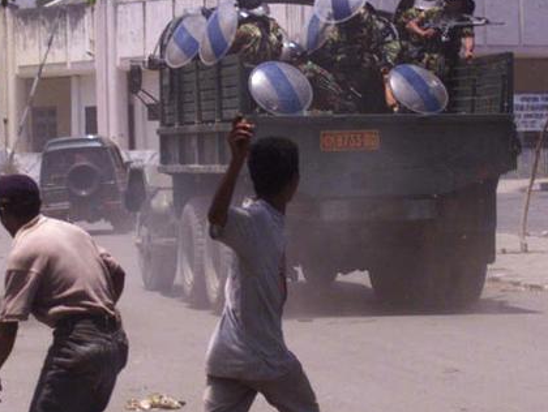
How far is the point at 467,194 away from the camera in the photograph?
15517 millimetres

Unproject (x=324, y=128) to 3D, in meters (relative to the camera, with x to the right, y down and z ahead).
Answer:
(0.48, -0.74, 14.94)

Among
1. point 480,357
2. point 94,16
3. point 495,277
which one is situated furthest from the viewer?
point 94,16

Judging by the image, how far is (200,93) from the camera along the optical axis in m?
16.6

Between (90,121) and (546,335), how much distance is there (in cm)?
4053

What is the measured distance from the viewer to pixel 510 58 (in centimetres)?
1554

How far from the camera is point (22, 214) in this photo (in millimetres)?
7056

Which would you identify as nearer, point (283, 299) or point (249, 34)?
point (283, 299)

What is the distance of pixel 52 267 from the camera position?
272 inches

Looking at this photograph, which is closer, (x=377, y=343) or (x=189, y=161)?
(x=377, y=343)

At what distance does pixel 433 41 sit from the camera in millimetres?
16345

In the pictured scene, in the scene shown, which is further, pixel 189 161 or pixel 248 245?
pixel 189 161

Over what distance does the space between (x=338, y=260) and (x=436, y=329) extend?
1.72 m

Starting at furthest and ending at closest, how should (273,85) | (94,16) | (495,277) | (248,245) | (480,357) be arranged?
(94,16), (495,277), (273,85), (480,357), (248,245)

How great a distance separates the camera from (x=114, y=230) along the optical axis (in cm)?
3227

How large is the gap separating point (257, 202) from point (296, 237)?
29.6ft

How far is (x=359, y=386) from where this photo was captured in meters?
11.2

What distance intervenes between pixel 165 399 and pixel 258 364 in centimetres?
444

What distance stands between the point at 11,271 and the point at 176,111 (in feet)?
35.9

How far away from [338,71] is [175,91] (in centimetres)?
236

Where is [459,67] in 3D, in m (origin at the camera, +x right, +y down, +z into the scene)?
(1.96, -1.46, 16.38)

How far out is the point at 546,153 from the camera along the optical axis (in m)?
50.6

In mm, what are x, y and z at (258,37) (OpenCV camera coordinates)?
(-153, -1728, 15959)
